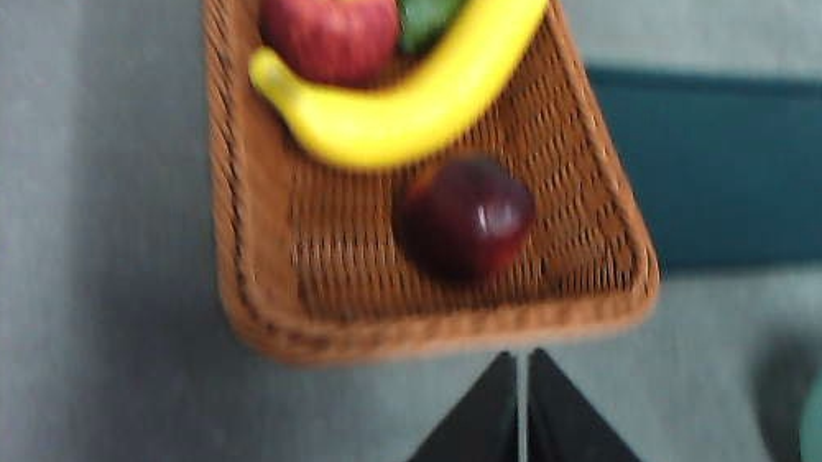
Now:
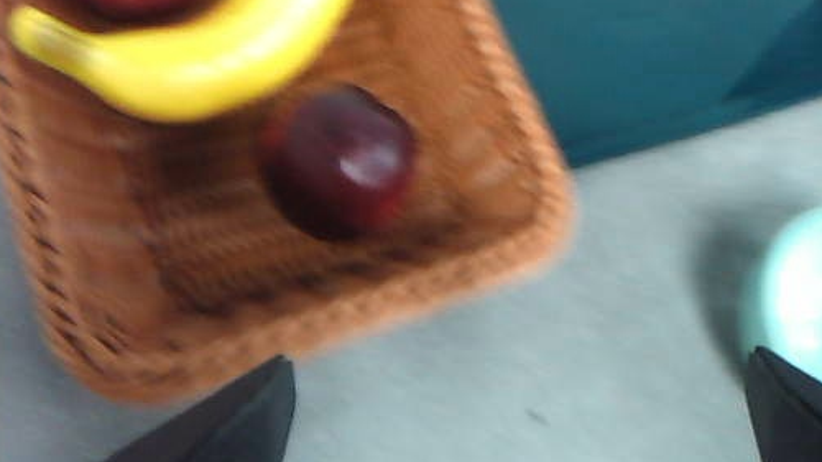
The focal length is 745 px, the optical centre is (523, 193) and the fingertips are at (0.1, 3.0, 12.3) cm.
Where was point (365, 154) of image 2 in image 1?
[497, 206]
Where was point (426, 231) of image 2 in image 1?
[524, 290]
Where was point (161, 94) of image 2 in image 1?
[339, 141]
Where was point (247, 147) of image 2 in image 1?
[386, 204]
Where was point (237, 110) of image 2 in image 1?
[386, 171]
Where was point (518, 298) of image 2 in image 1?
[593, 371]
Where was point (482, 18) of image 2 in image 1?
[598, 134]
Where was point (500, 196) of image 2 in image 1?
[596, 270]
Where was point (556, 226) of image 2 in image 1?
[644, 298]
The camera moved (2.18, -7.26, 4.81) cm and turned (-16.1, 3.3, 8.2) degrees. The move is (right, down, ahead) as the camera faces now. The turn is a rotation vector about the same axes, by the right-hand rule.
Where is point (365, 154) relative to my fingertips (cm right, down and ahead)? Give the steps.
In image 1: (497, 206)
Lens distortion: small
Corrected for the turn = (497, 206) rotated by (16.1, -3.3, -8.2) degrees = (439, -1)
Disparity in y = -1 − 154 = -155 px
Pixels from centre = -1 − 193 = -194 px
Depth = (focal length × move down − pixels from centre × move ahead) ÷ disparity = (745 × (-7.26) − (-194) × 4.81) ÷ (-155) = (-5408.7 − (-933.14)) ÷ (-155) = -4475.56 ÷ (-155) = 28.9 cm
Right of the camera = (x − centre x) × depth ÷ focal length = (365 − 523) × 28.9 ÷ 745 = -6.1 cm
Down from the camera = (y − centre y) × depth ÷ focal length = (154 − 193) × 28.9 ÷ 745 = -1.5 cm
Offset = (right, down, depth) − fingertips = (-6.1, -1.5, 28.9) − (0.1, 3.0, 12.3) = (-6.2, -4.5, 16.6) cm
Is that point where the fingertips would close? no
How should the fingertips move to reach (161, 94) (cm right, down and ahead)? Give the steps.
In image 1: (339, 141)
Lens distortion: small
Corrected for the turn = (339, 141) rotated by (16.1, -3.3, -8.2) degrees = (259, -49)
Disparity in y = -49 − 94 = -143 px
Pixels from centre = -49 − 193 = -242 px
Depth = (focal length × move down − pixels from centre × move ahead) ÷ disparity = (745 × (-7.26) − (-242) × 4.81) ÷ (-143) = (-5408.7 − (-1164.02)) ÷ (-143) = -4244.68 ÷ (-143) = 29.7 cm
Right of the camera = (x − centre x) × depth ÷ focal length = (161 − 523) × 29.7 ÷ 745 = -14.4 cm
Down from the camera = (y − centre y) × depth ÷ focal length = (94 − 193) × 29.7 ÷ 745 = -3.9 cm
Offset = (right, down, depth) − fingertips = (-14.4, -3.9, 29.7) − (0.1, 3.0, 12.3) = (-14.5, -6.9, 17.4) cm
Is that point where the fingertips would close? no
